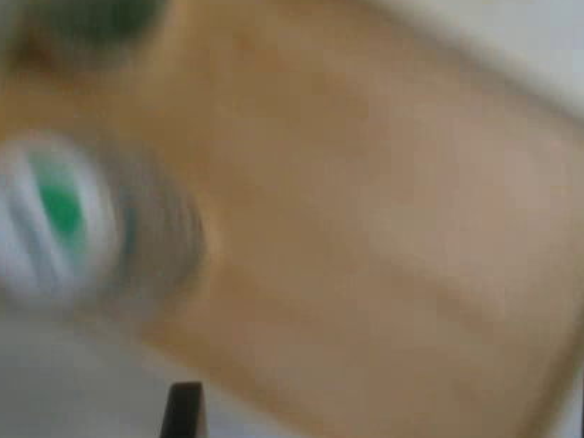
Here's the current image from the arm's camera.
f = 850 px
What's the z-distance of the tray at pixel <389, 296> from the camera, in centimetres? 40.3
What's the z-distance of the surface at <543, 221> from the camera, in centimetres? 40.7
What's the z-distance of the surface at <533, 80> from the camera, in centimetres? 40.8
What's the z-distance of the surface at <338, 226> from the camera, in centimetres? 40.2
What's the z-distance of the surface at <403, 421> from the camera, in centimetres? 40.2
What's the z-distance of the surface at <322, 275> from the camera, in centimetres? 40.1
